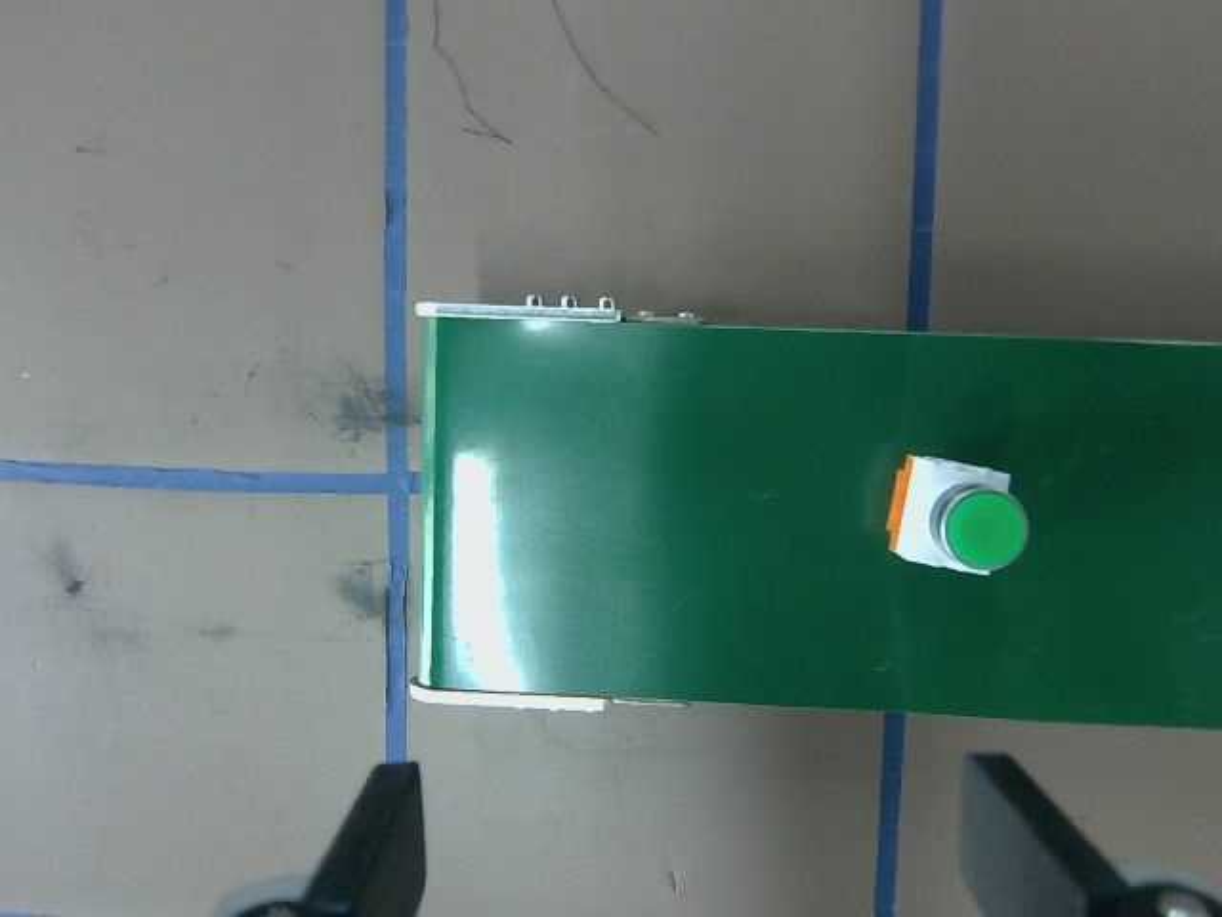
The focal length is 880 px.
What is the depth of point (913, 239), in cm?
40.4
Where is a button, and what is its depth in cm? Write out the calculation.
Pixel: (953, 520)
Opposite edges: (944, 531), (1028, 531)
Size in the image = 1028 - 944 = 84 px
Actual size ~ 2.8 cm
Depth = focal length * actual size / size in the image = 880 * 2.8 / 84 = 29.3 cm
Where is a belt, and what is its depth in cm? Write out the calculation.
Pixel: (669, 516)
Opposite edges: (813, 708), (824, 330)
Size in the image = sqrt((824 - 813)**2 + (708 - 330)**2) = 378 px
Actual size ~ 15.0 cm
Depth = focal length * actual size / size in the image = 880 * 15.0 / 378 = 34.9 cm
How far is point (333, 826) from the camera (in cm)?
44.4
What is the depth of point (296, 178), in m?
0.416
